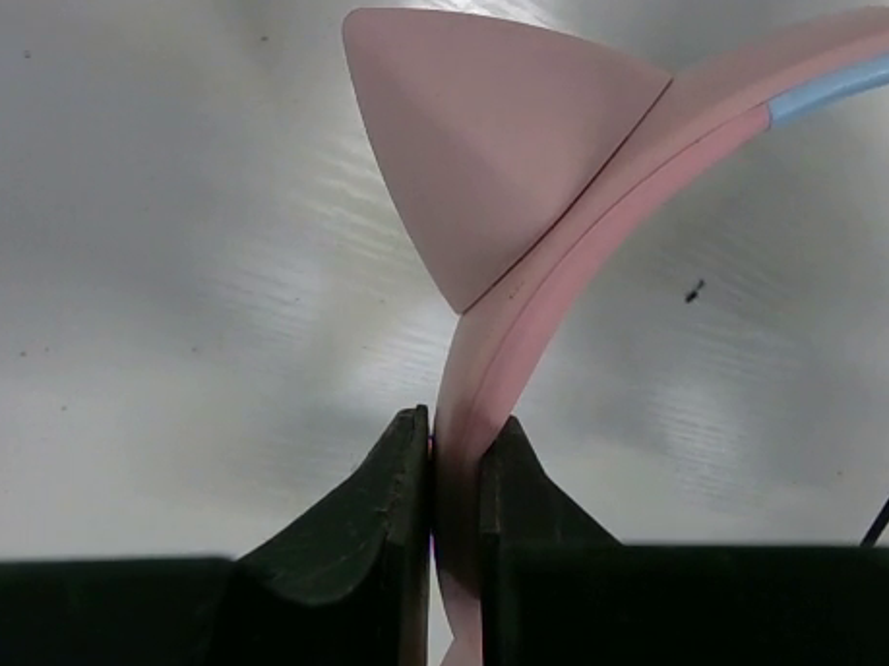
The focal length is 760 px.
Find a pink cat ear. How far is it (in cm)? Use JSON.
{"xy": [492, 117], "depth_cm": 10.6}
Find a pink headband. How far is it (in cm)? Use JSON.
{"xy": [531, 144], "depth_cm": 10.6}
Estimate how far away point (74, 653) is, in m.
0.032
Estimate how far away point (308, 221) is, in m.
0.200
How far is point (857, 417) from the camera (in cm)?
32.7
